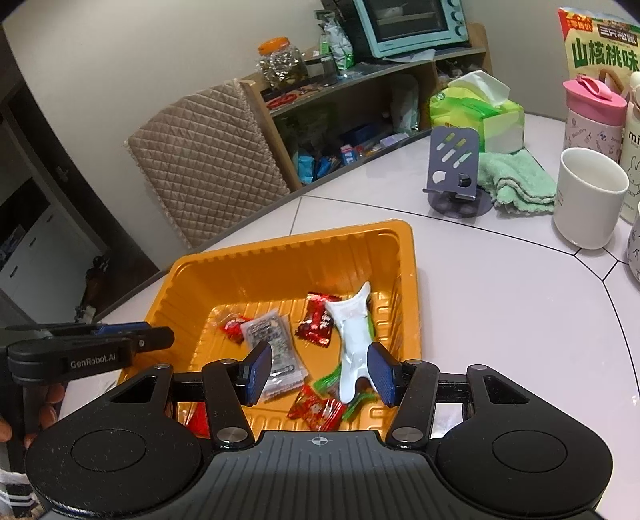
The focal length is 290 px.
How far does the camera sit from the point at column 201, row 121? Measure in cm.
About 81.6 cm.

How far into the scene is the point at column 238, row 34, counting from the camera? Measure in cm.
About 80.7 cm.

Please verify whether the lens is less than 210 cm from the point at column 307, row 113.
Yes.

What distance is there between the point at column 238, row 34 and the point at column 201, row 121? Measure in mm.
About 408 mm.

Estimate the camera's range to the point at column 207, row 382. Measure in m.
About 0.081 m.

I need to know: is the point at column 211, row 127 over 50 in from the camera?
No.

